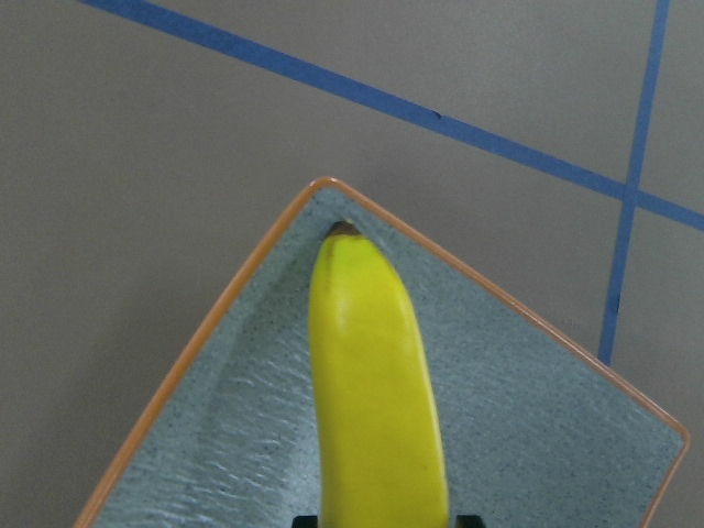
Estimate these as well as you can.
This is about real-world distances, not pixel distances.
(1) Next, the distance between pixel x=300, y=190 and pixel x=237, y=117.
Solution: 4.2cm or so.
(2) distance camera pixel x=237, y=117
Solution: Approximately 22.5cm.
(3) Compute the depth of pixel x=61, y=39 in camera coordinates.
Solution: Depth: 20.1cm.
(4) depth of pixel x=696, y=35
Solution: Pixel x=696, y=35 sits about 32.3cm away.
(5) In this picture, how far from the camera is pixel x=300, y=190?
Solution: I'd say 23.5cm.
